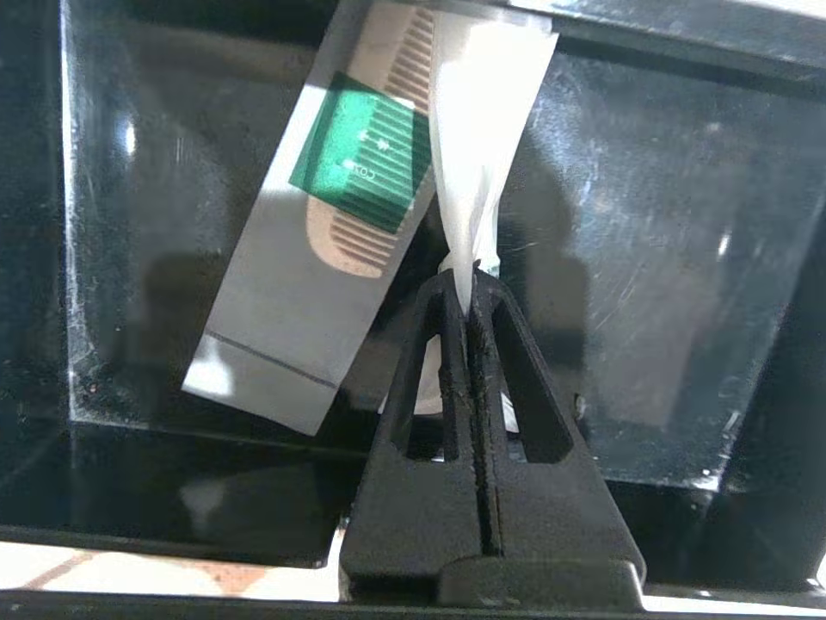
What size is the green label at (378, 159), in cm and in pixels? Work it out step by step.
Actual size: about 3.1 cm
Edge pixels: (311, 127), (421, 180)
Size in pixels = sqrt((421 - 311)^2 + (180 - 127)^2) = 122 px
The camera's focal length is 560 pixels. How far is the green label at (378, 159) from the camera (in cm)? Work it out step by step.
Depth = focal length * actual size / size in pixels = 560 * 3.1 / 122 = 14.2 cm
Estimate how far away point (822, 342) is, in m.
0.148
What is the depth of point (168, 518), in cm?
13.2
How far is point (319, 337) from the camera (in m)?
0.157
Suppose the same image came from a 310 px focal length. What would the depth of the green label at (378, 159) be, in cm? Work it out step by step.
Depth = focal length * actual size / size in pixels = 310 * 3.1 / 122 = 7.9 cm
